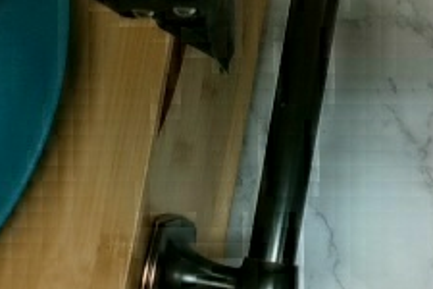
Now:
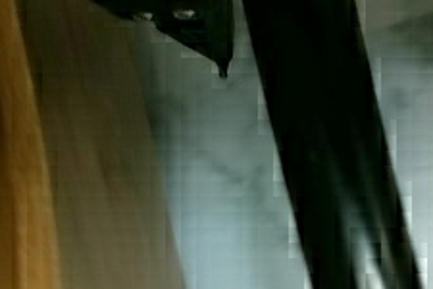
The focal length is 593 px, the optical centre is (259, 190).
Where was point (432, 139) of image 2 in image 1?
out of view
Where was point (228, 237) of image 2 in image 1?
[395, 176]
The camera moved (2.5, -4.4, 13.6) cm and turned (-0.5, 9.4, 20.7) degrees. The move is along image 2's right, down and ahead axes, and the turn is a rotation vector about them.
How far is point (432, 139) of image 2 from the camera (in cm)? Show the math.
Match in image 1: out of view, so can't triangulate
Depth ≈ 19.7 cm
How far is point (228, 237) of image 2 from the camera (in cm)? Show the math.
Match in image 1: (395, 176)
Lens distortion: small
With the camera's turn undone = (395, 176) rotated by (0.5, -9.4, -20.7) degrees = (283, 142)
Shift in y = 142 − 237 = -95 px
Pixels from centre = 142 − 190 = -48 px
Depth = (focal length × move down − pixels from centre × move ahead) / shift = (593 × (-4.4) − (-48) × 13.6) / (-95) = (-2609.2 − (-652.8)) / (-95) = -1956.4 / (-95) = 20.6 cm
